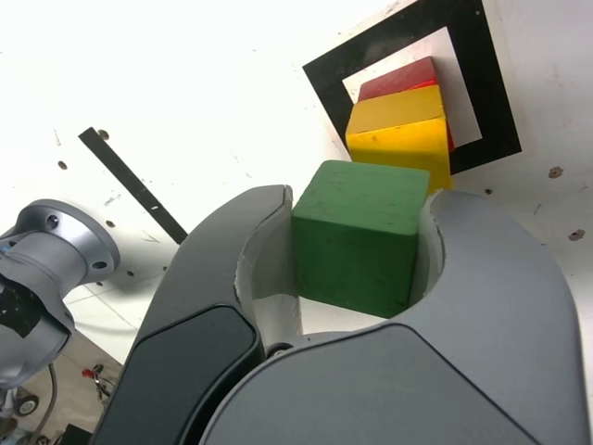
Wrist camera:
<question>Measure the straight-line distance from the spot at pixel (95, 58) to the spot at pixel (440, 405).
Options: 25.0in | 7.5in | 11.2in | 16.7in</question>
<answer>11.2in</answer>
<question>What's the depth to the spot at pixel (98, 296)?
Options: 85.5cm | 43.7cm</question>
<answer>43.7cm</answer>
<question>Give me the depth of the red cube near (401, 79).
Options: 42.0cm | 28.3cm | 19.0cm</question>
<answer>19.0cm</answer>
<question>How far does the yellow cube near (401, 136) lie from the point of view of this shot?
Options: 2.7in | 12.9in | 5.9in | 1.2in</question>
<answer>5.9in</answer>
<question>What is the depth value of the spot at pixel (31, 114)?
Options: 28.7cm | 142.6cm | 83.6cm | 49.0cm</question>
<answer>28.7cm</answer>
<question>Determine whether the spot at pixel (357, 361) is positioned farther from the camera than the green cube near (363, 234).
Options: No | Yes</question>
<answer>No</answer>
